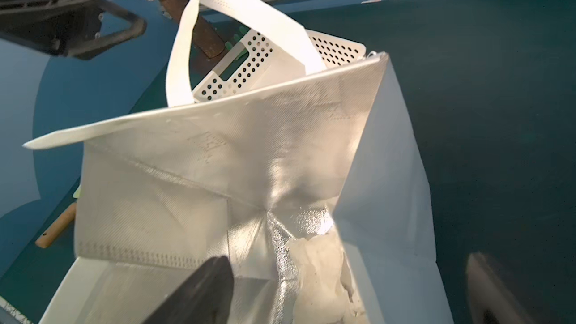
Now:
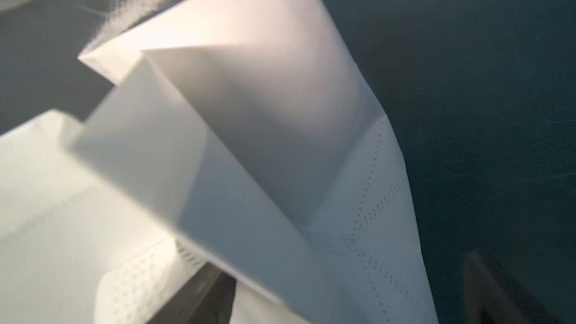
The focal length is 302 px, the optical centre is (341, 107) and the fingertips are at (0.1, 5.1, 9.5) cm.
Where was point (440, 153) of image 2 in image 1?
[457, 191]
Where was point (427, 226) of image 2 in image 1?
[444, 244]
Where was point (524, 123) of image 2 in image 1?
[521, 176]
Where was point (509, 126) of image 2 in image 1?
[510, 177]
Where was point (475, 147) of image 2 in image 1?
[483, 190]
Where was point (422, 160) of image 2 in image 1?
[443, 195]
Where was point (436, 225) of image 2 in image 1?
[450, 244]
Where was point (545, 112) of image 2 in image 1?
[537, 169]
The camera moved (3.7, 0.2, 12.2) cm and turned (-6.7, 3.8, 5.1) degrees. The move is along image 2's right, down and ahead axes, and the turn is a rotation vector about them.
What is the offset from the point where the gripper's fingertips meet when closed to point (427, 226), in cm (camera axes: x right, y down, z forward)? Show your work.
In image 1: (444, 244)
Lens distortion: small, but non-square pixels can throw off triangulation
Depth ~ 26.4 cm
Right of the camera ~ 7.5 cm
Down from the camera ~ 9.7 cm
Offset = (right, down, depth) - fingertips = (7.5, 9.7, 26.4) - (0.1, 5.1, 9.5) = (7.4, 4.6, 16.9) cm
Between the fingers? no
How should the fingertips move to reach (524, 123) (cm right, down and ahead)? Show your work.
In image 1: (521, 176)
Lens distortion: small
Without the rotation = (521, 176) rotated by (6.7, -3.8, -5.1) degrees = (496, 123)
Shift in x = 496 - 524 = -28 px
Pixels from centre = 496 - 341 = 155 px
Depth = (focal length * move right - pixels from centre * move ahead) / shift = (302 * 3.7 - 155 * 12.2) / (-28) = (1117.4 - 1891) / (-28) = -773.6 / (-28) = 27.6 cm
Right of the camera = (x - centre x) * depth / focal length = (524 - 341) * 27.6 / 302 = 16.7 cm
Down from the camera = (y - centre y) * depth / focal length = (123 - 107) * 27.6 / 302 = 1.5 cm
Offset = (right, down, depth) - fingertips = (16.7, 1.5, 27.6) - (0.1, 5.1, 9.5) = (16.6, -3.6, 18.1) cm
Between the fingers? no
